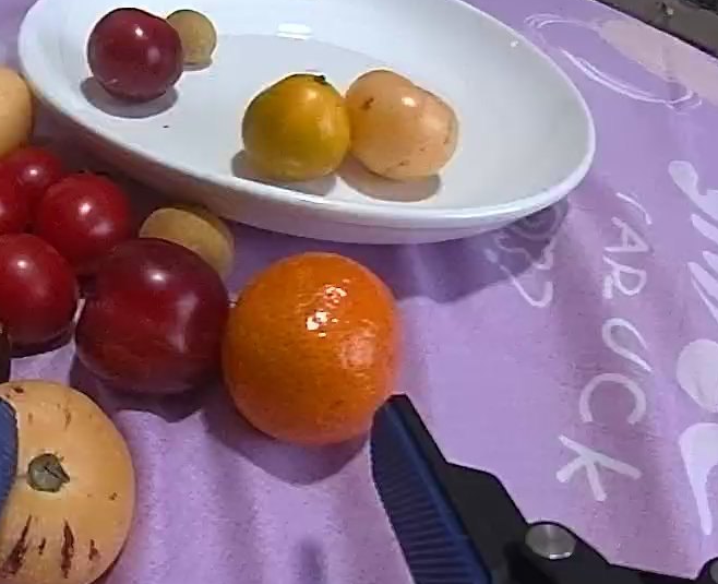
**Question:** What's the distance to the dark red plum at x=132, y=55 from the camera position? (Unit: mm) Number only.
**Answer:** 238

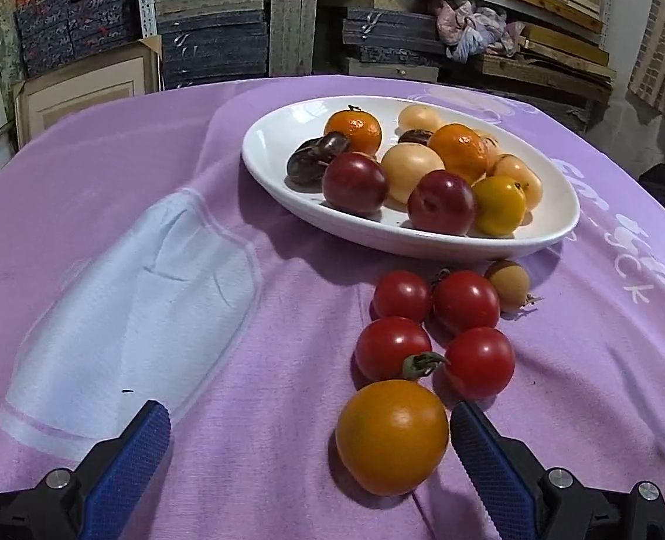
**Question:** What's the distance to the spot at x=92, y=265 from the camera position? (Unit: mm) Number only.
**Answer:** 157

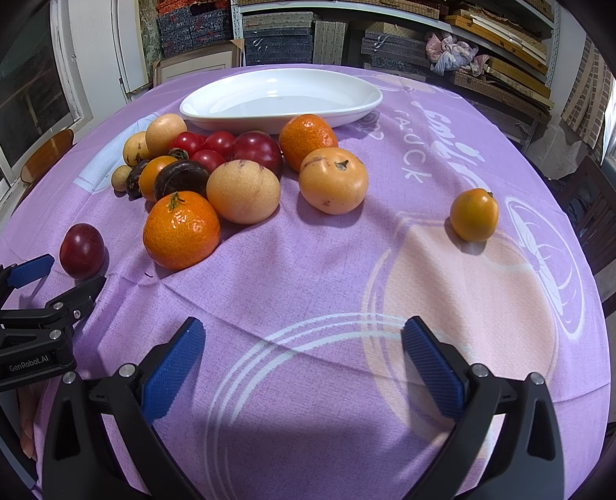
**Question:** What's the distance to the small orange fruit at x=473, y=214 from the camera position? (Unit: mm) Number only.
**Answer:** 130

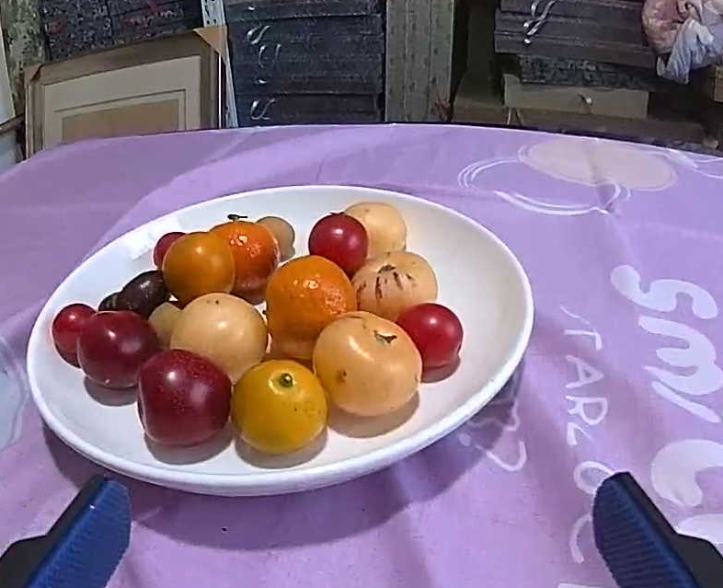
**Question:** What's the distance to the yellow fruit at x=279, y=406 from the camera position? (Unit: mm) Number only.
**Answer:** 206

